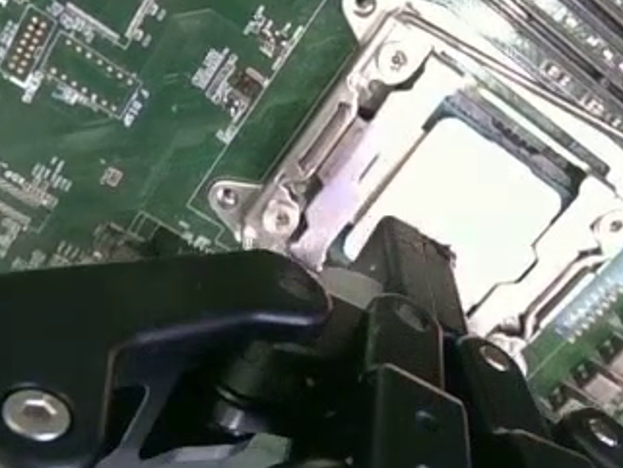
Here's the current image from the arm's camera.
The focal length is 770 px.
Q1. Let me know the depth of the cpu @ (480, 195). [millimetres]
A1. Its depth is about 186 mm.

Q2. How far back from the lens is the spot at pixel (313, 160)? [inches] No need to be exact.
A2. The spot at pixel (313, 160) sits about 7 in away.

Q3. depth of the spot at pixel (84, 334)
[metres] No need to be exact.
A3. It's roughly 0.08 m from the lens.

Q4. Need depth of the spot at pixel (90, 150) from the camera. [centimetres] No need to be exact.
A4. The spot at pixel (90, 150) sits about 19 cm away.

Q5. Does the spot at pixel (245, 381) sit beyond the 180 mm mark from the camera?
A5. No

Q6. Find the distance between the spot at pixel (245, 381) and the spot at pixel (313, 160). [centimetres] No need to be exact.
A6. approx 9 cm

